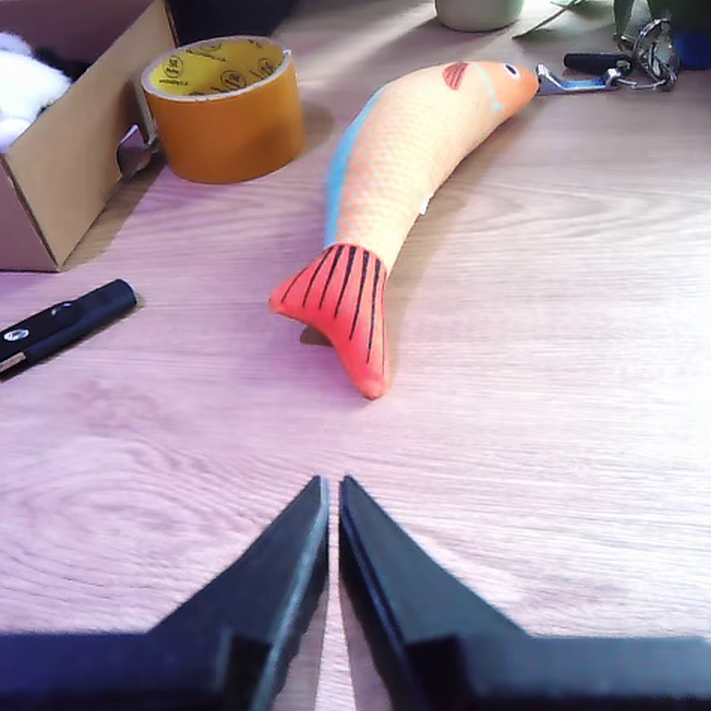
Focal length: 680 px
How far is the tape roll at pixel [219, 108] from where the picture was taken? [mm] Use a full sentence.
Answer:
From the viewpoint of this photo, the tape roll at pixel [219, 108] is 359mm away.
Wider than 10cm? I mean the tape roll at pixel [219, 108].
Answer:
nope
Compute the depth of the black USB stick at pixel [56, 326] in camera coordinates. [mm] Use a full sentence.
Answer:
The estimated depth of the black USB stick at pixel [56, 326] from the camera is 302mm.
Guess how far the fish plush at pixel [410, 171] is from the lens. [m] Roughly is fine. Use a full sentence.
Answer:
Relative to the camera, the fish plush at pixel [410, 171] sits at a depth of 0.30m.
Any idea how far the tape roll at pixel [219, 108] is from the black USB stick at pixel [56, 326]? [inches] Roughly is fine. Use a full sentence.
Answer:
The direct distance between the tape roll at pixel [219, 108] and the black USB stick at pixel [56, 326] works out to 6in.
